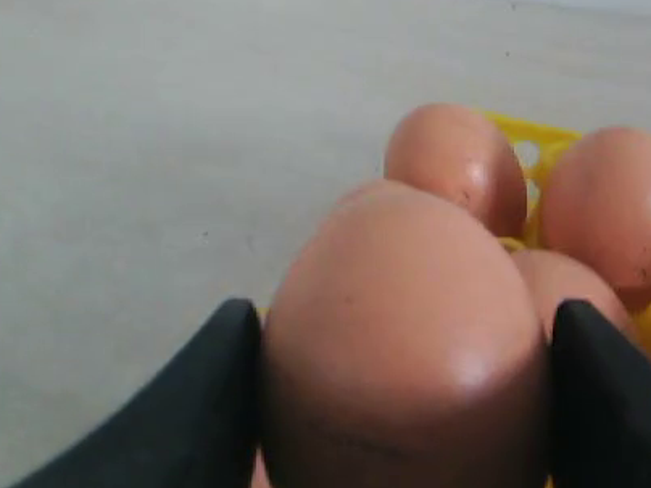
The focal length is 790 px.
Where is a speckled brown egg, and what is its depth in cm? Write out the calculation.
Pixel: (448, 150)
Edge pixels: (396, 126), (526, 193)
Apparent size = sqrt((526 - 396)^2 + (193 - 126)^2) = 146 px
Actual size: about 4.4 cm
Depth = focal length * actual size / apparent size = 790 * 4.4 / 146 = 23.8 cm
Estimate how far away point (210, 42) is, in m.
0.438
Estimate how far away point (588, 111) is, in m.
0.349
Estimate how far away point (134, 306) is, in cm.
28.4
